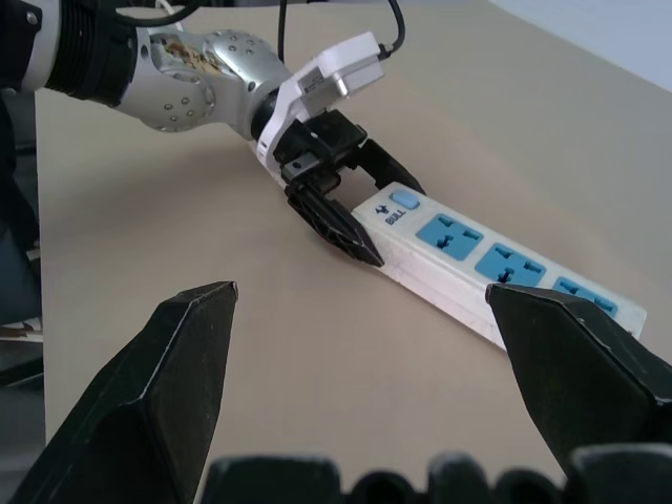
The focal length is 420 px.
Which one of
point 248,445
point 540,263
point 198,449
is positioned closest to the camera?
point 198,449

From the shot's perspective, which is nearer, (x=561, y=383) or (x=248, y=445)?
(x=561, y=383)

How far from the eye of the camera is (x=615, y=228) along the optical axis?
353 mm

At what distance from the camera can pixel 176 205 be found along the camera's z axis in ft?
1.00

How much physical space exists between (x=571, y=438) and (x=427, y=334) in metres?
0.18

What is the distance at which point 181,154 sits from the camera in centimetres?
34.7

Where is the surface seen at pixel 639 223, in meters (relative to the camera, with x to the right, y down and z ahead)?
(0.273, -0.024, 0.363)

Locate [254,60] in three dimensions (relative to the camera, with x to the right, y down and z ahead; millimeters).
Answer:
(-54, -135, 293)

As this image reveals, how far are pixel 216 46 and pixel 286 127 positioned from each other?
0.253 feet

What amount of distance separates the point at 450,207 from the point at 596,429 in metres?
0.29

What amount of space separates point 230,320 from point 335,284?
0.17 metres

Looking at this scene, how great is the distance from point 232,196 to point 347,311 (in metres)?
0.13

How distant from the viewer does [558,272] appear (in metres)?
0.25

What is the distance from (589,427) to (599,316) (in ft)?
0.06

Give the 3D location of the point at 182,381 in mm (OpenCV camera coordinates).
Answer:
(-25, 22, 68)

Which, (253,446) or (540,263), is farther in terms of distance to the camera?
(540,263)

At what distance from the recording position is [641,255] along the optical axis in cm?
33.1

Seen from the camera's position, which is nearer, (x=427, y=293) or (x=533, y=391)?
(x=533, y=391)

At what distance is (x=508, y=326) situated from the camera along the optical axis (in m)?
0.09

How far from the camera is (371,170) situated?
319 mm

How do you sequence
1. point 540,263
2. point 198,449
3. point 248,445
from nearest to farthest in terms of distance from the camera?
point 198,449 < point 248,445 < point 540,263

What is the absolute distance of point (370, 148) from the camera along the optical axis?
0.31 metres

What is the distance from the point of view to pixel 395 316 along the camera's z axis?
0.26m
